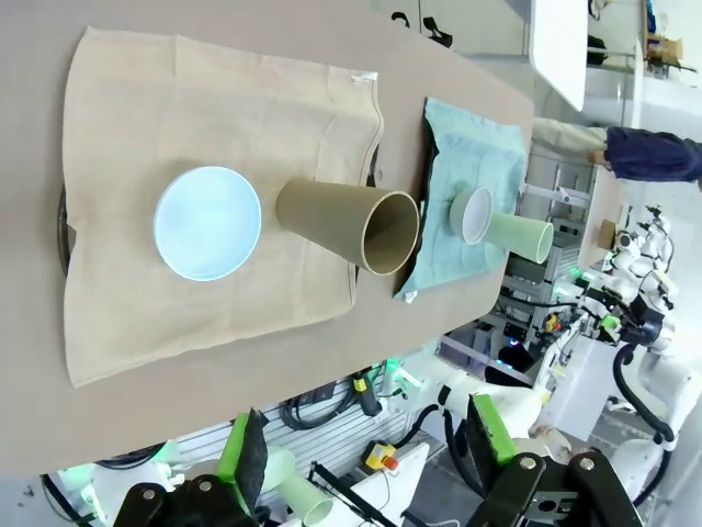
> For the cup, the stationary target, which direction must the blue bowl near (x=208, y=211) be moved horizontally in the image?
right
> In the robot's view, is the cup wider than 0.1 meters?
no
